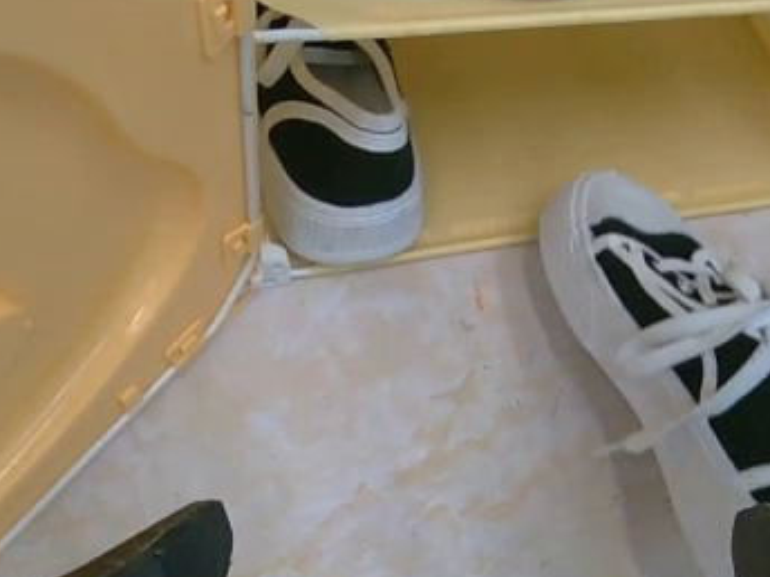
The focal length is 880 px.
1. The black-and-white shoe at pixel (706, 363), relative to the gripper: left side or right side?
Right
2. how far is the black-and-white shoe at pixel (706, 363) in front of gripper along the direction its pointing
Roughly 173 mm
